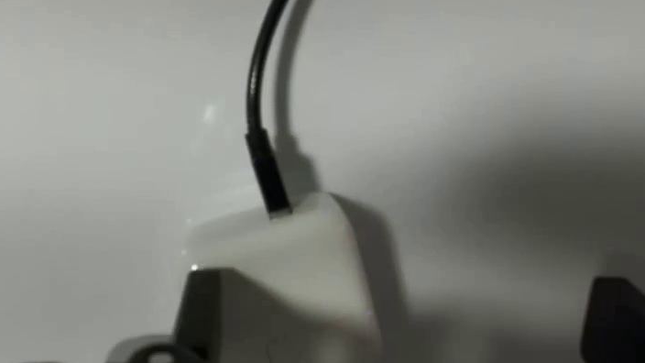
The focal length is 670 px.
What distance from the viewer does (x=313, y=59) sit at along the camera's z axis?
0.585ft

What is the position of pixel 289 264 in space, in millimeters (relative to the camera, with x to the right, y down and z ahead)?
(-8, 20, 164)

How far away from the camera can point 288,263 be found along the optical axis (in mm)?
164

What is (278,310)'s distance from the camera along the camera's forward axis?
0.544ft

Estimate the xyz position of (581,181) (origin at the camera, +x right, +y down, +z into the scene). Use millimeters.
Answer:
(73, 0, 194)

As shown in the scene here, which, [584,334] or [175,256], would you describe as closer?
[584,334]

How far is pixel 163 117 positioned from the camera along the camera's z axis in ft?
0.580

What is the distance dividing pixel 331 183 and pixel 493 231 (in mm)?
49

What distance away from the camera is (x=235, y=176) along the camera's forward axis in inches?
7.18

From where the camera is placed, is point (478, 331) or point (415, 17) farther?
point (478, 331)

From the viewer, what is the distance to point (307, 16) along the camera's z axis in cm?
17.6

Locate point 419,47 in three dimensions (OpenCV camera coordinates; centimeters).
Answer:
(2.5, -3.5, 18.1)

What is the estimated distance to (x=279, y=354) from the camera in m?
0.169

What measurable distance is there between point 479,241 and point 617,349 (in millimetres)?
54

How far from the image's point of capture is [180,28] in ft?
0.566

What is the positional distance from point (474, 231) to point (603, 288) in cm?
4.5

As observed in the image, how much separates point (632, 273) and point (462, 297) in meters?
0.051

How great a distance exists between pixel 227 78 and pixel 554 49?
87mm

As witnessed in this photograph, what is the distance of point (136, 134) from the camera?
0.177m

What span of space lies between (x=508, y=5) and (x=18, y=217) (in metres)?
0.142
